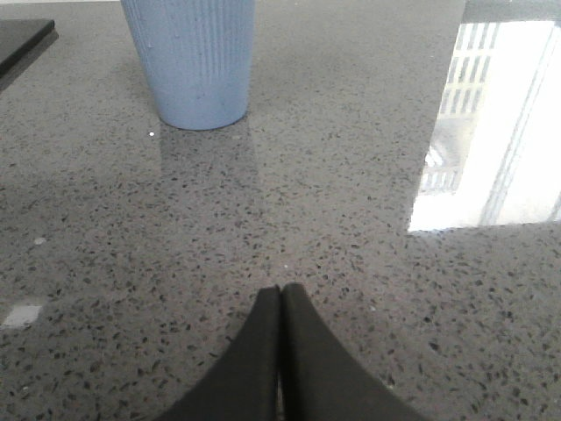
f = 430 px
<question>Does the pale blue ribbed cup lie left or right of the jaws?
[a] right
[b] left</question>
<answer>b</answer>
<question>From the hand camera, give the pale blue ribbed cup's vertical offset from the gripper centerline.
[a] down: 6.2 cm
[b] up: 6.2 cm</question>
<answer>b</answer>
